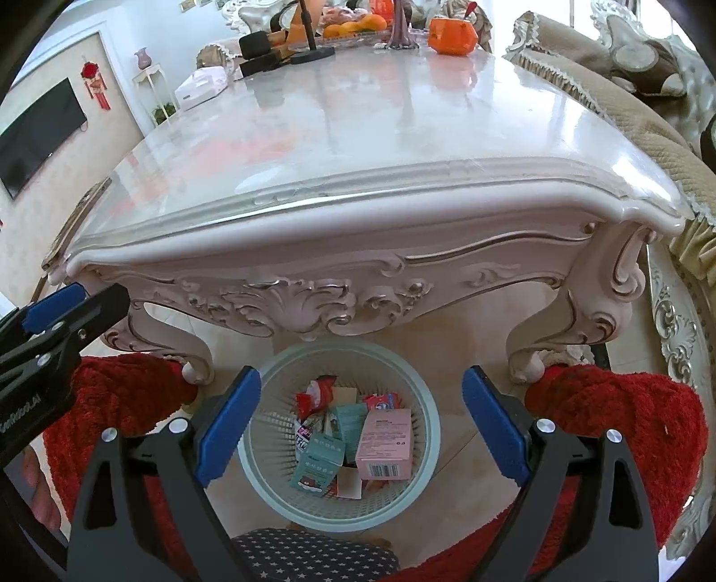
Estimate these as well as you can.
[request] Give me the range from the camera to the spot at x=504, y=399. Measure in inches. Answer in a sentence.
[reply] In camera coordinates, the spot at x=504, y=399 has a depth of 3.2 inches.
[request] Estimate how far from the lens the spot at x=381, y=403 is. Measure in inches. Tell me briefly.
[reply] The depth at the spot at x=381, y=403 is 14.8 inches.
[request] Distance of the spot at x=234, y=298 from the lens in inches? Answer in a sentence.
[reply] In camera coordinates, the spot at x=234, y=298 has a depth of 9.5 inches.
[request] am i right that the spot at x=571, y=294 is further from camera than the spot at x=196, y=155
True or false?
[reply] true
